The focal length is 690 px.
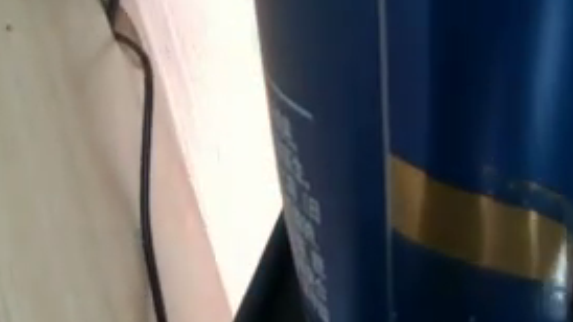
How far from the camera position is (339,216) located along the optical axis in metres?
0.06

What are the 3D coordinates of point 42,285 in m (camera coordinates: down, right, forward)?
(0.048, -0.091, 0.268)

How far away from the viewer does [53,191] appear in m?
0.30

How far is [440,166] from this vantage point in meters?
0.05

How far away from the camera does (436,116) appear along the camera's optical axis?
5.1 centimetres

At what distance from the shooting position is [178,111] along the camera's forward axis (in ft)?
1.56

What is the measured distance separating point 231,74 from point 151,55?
56 mm

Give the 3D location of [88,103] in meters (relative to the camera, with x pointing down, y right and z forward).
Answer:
(-0.028, -0.099, 0.361)

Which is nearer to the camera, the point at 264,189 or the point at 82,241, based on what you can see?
the point at 82,241

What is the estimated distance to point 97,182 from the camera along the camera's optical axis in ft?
1.11

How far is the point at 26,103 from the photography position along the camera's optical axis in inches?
12.01

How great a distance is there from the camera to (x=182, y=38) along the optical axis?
485mm

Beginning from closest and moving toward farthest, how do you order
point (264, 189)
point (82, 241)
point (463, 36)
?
point (463, 36)
point (82, 241)
point (264, 189)

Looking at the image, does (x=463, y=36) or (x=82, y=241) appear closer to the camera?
(x=463, y=36)

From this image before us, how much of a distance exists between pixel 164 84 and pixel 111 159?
12.7 centimetres

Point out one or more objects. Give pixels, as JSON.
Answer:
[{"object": "blue tube", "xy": [419, 141]}]

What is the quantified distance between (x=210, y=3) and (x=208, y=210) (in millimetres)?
143

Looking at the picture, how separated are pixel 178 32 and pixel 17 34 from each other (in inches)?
6.87
